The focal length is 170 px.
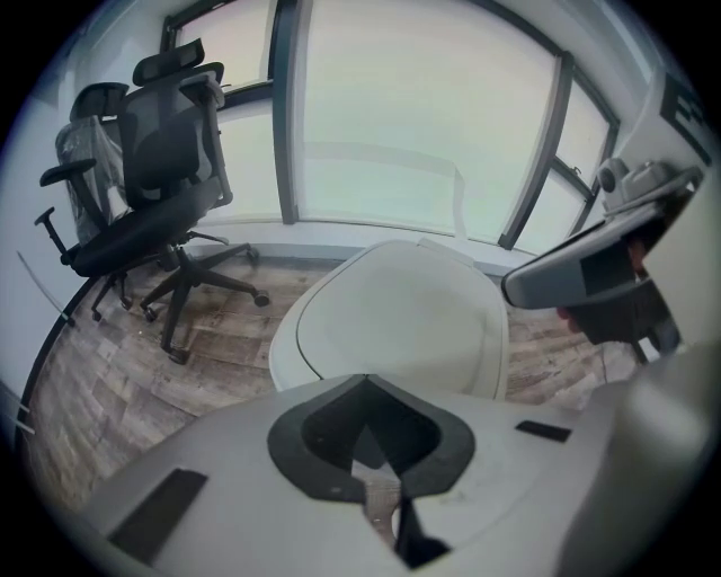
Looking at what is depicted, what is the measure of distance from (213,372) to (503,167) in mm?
1849

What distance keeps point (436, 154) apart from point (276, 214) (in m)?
1.11

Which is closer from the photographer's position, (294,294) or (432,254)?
(432,254)

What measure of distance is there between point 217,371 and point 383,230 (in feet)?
3.58

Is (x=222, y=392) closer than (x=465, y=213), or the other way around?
(x=222, y=392)

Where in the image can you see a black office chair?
(157,157)

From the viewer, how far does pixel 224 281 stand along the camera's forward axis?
21.60 inches

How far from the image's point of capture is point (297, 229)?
981 millimetres

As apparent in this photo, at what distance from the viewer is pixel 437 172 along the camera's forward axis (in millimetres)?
890

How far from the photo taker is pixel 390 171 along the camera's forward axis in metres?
0.90

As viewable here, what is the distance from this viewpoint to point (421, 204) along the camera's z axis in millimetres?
1038

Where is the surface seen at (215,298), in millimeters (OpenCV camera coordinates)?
(-676, 43, 639)

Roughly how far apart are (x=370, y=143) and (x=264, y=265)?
0.90 metres

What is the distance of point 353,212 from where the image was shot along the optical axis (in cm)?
108.6

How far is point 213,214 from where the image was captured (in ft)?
3.31

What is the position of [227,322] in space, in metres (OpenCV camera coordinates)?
(-0.535, 0.135, 0.559)

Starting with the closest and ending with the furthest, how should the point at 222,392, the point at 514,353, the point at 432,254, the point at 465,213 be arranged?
1. the point at 432,254
2. the point at 222,392
3. the point at 514,353
4. the point at 465,213

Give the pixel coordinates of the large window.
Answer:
(417,114)

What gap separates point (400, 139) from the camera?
0.77 metres
